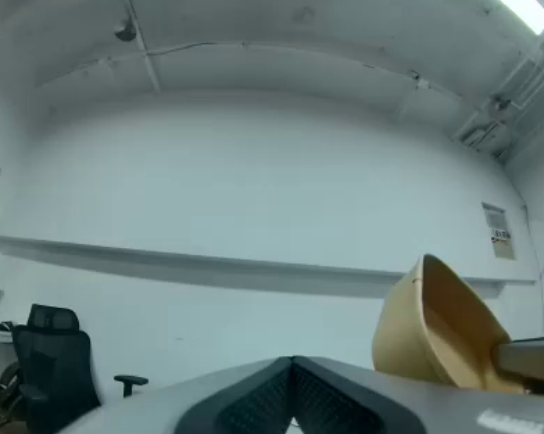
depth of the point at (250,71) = 1.69 m.
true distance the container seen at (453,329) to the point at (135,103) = 2.55 m.
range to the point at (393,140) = 1.66 m.
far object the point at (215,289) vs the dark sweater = No dark sweater visible.
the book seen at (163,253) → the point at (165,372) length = Not found.
